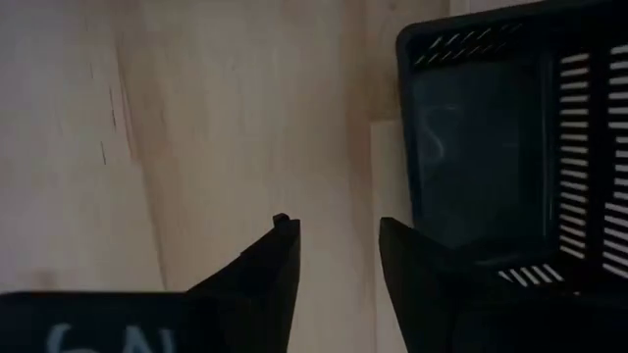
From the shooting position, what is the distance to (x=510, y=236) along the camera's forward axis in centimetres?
20.1

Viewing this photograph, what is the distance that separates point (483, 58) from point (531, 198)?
0.091m

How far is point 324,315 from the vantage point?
0.711 ft

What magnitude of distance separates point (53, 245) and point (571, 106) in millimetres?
322

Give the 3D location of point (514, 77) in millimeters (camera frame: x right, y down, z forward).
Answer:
(113, -58, 179)

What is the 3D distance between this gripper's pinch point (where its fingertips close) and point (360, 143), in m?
0.094

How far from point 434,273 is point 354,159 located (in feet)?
0.429

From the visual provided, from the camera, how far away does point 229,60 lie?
0.180 metres

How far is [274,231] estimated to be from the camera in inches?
3.61

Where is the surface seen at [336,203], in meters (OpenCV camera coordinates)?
(0.012, 0.015, 0.200)

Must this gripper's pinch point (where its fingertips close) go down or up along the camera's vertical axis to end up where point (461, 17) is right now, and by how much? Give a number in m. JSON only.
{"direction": "up", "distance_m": 0.086}

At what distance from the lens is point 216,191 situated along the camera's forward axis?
7.76 inches

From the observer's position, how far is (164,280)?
0.684ft

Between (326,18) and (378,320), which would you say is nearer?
(326,18)

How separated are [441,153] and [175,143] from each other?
159 millimetres

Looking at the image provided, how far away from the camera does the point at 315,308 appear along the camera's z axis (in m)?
0.215

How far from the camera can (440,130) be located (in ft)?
0.611

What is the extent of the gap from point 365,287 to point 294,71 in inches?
5.74

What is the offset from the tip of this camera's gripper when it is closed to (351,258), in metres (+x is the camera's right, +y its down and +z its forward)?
(0.013, 0.033, 0.099)

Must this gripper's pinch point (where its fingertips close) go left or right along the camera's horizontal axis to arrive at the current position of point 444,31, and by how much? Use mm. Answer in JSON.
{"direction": "right", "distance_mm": 44}

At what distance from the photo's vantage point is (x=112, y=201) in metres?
0.196

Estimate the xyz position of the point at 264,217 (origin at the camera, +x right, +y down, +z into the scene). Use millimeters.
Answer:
(-33, 24, 202)

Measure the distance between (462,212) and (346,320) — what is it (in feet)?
0.347
